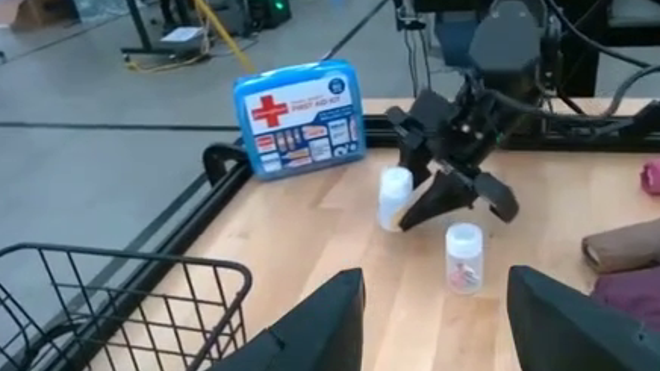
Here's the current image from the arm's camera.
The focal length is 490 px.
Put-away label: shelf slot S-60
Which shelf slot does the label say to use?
S-60
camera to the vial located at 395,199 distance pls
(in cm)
50
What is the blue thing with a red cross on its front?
It is a first aid kit.
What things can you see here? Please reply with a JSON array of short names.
["first aid kit", "wire basket", "white-capped bottle", "white-capped bottle", "robot arm", "gripper fingers", "folded fabric", "wooden tabletop", "cables"]
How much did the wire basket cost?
Can't tell from the photo.
